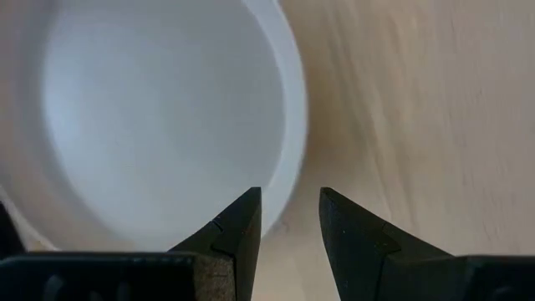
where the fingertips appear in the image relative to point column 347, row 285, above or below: above
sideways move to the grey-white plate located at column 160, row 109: 71 mm left
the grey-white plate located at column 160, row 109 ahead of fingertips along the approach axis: 53 mm
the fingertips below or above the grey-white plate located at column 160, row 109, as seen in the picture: below
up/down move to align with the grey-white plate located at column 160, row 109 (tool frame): 26 mm up
